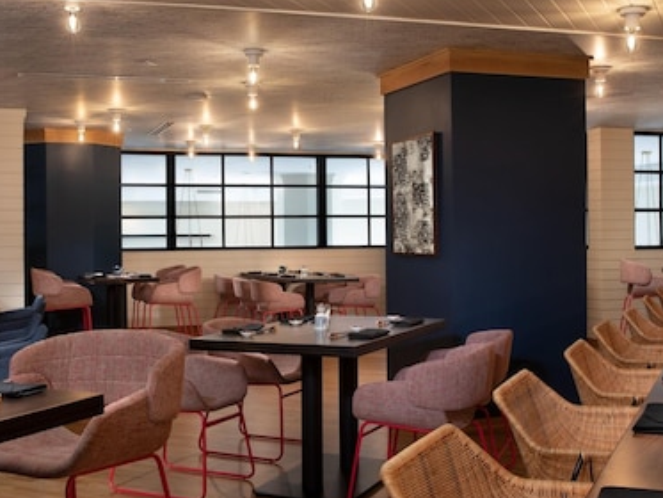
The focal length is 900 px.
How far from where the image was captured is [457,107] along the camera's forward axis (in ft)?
22.0

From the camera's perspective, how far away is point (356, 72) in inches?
296

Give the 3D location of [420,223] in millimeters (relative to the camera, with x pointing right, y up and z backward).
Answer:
(693, 203, -7108)

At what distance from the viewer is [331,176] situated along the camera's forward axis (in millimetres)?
14186

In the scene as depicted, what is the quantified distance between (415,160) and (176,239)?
6.93m

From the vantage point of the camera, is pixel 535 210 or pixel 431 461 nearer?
pixel 431 461

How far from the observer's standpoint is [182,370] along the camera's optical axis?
11.5 ft

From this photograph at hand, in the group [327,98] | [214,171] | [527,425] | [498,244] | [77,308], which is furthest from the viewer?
[214,171]

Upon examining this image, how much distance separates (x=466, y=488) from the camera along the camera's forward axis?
2220mm

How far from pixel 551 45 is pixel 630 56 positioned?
937 mm

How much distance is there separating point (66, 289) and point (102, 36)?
4.67 metres

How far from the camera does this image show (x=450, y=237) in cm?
680

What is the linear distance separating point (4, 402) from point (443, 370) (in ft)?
6.63

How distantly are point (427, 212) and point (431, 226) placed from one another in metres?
0.12

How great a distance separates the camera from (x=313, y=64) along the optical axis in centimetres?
716

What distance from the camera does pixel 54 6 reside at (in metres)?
5.14

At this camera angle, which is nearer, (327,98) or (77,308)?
(327,98)

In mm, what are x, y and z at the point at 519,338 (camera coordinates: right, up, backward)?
(1431, -683, -6973)

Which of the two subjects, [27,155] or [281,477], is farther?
[27,155]

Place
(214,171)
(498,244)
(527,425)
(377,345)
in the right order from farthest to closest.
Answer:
(214,171), (498,244), (377,345), (527,425)

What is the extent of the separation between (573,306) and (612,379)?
2.97m

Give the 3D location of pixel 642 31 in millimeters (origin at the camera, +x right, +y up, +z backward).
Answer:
(2077, 1460, -6145)

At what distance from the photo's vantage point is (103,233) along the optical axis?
11627 mm
